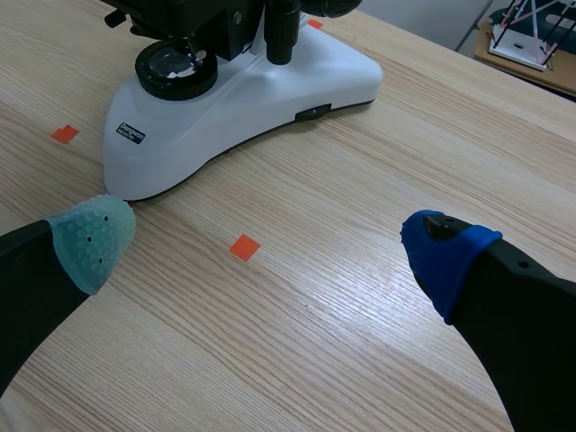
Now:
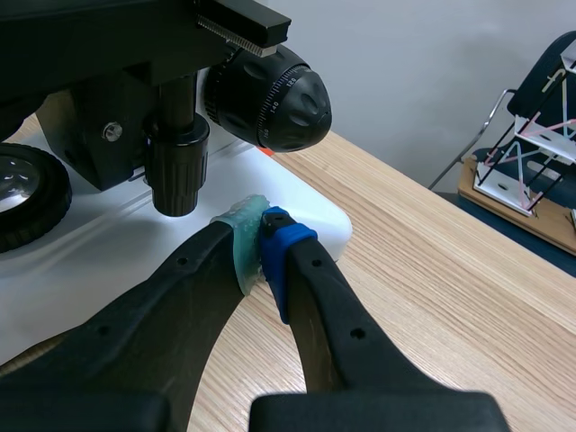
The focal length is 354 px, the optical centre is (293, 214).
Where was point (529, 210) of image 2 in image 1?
[544, 64]
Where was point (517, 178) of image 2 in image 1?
[531, 34]
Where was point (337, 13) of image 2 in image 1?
out of view
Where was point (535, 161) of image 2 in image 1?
[552, 14]
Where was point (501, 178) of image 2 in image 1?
[517, 37]
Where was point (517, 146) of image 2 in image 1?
[531, 1]
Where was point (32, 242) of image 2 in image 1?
[209, 90]
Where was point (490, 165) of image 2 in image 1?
[504, 25]
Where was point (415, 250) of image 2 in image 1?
[429, 89]
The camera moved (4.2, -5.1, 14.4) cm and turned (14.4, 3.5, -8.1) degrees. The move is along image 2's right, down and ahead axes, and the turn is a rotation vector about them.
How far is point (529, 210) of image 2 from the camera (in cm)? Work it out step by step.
In image 1: (544, 64)
Lens distortion: small
Corrected for the turn = (544, 64) rotated by (-14.4, -3.5, 8.1) degrees = (511, 195)
Disparity in x = 511 − 529 = -18 px
Pixels from centre = 511 − 293 = 218 px
Depth = (focal length × move right − pixels from centre × move ahead) ÷ disparity = (354 × 4.2 − 218 × 14.4) ÷ (-18) = (1486.8 − 3139.2) ÷ (-18) = -1652.4 ÷ (-18) = 91.8 cm
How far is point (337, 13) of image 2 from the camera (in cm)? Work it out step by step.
In image 1: out of view, so can't triangulate
Depth ≈ 105.4 cm
